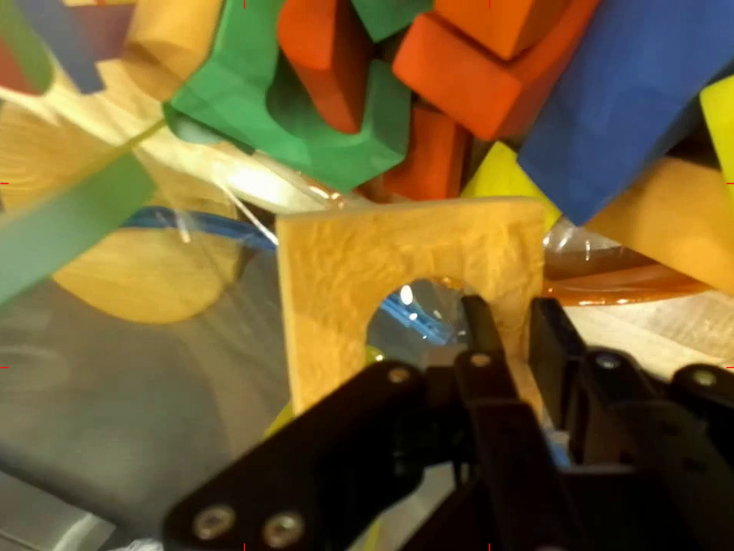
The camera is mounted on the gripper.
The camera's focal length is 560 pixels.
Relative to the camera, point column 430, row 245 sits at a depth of 163 mm.
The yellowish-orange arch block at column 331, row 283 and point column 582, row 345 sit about 70 mm from each other.
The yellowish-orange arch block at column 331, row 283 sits 161 mm from the camera.
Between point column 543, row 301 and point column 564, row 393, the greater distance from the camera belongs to point column 543, row 301.
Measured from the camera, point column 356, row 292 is 163 mm away.
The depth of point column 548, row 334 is 143 mm.
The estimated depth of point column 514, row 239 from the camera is 164 mm.
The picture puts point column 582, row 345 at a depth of 133 mm.
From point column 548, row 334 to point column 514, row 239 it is 33 mm.
